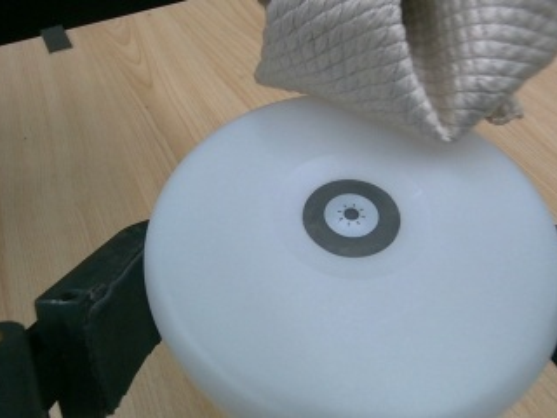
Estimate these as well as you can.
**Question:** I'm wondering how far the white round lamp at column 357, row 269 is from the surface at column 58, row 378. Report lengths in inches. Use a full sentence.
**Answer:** The distance separating the surface at column 58, row 378 and the white round lamp at column 357, row 269 is roughly 2.1 in.

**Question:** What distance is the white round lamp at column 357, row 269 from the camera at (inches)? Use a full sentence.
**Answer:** The photo places the white round lamp at column 357, row 269 at a depth of 2.4 in.

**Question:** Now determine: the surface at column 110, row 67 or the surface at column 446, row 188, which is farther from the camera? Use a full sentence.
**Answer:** Given the surface at column 110, row 67 and the surface at column 446, row 188, the farther one from the lens is the surface at column 110, row 67.

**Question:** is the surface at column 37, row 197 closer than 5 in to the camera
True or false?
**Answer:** False

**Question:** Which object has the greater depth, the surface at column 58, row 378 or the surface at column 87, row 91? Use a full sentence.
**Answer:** When the surface at column 58, row 378 and the surface at column 87, row 91 are compared by camera distance, the farther is the surface at column 87, row 91.

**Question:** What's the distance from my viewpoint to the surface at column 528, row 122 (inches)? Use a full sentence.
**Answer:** Measured from the camera, the surface at column 528, row 122 is 10.4 in away.

